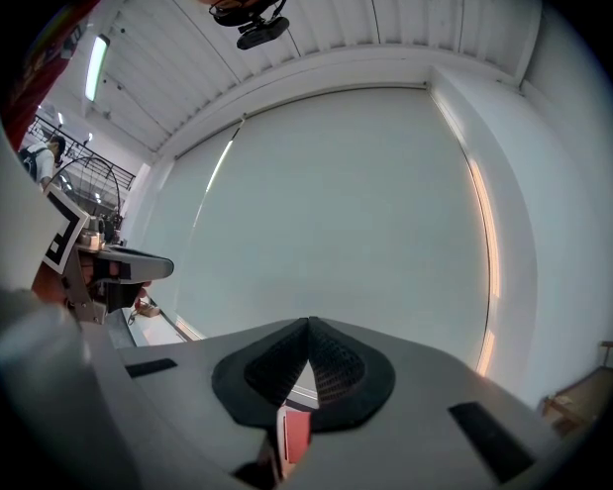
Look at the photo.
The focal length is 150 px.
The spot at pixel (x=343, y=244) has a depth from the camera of 0.585 m.
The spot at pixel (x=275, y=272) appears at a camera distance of 0.655 m.
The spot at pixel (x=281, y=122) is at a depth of 0.977 m.
